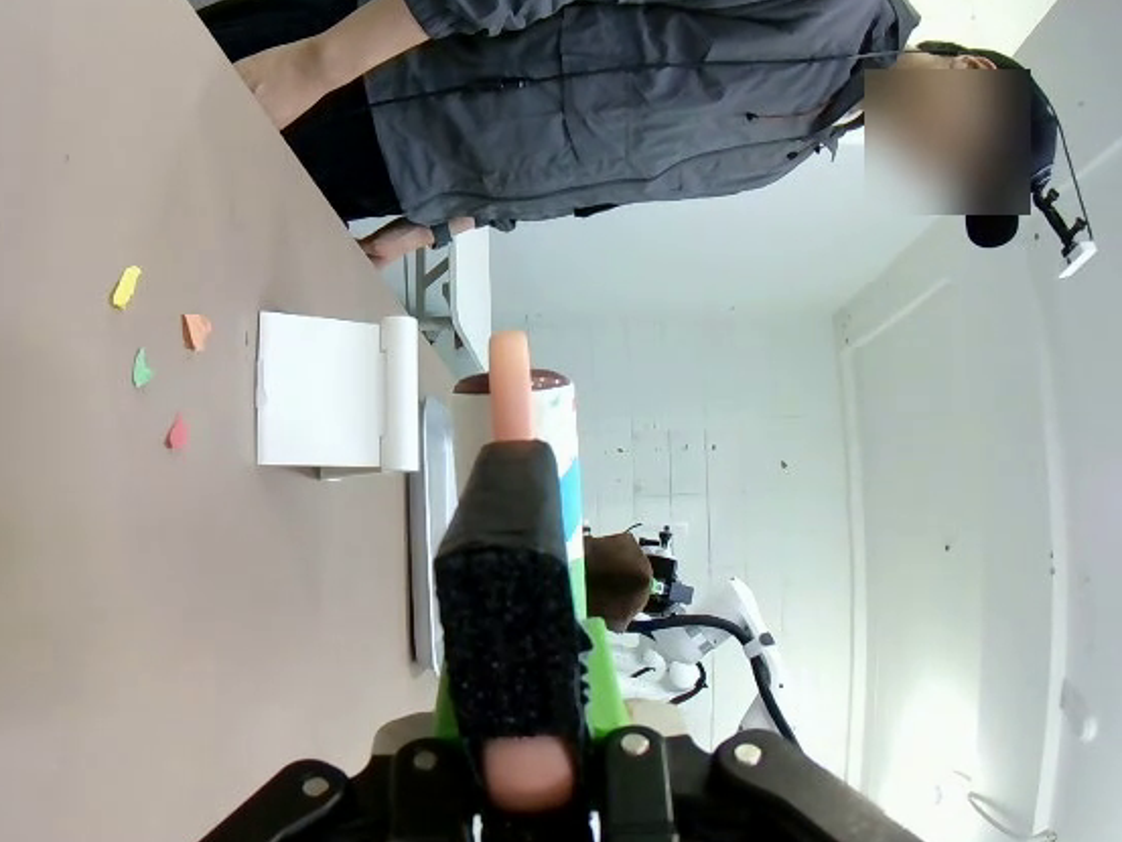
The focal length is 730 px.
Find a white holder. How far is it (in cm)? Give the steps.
Position in the image: (337, 388)
Edges: (256, 395), (418, 395)
Span in pixels = 418 - 256 = 162 px
Physical span ≈ 11.1 cm
Distance = focal length × physical span / span in pixels = 730 × 11.1 / 162 = 50.0 cm
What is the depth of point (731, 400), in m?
4.044
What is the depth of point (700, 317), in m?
4.117
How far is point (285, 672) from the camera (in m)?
0.493
